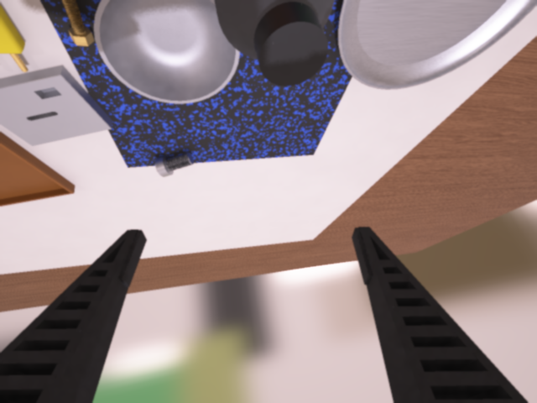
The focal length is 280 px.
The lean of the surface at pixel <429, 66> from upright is 64°.
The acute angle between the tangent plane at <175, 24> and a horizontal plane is 0°.
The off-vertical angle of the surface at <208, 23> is 59°.
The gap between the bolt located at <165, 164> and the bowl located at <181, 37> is 10 centimetres.
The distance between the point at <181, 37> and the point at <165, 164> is 16 centimetres.
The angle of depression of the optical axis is 25°.
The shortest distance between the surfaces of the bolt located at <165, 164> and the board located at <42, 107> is 7 centimetres.
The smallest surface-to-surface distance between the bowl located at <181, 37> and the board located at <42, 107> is 5 centimetres.
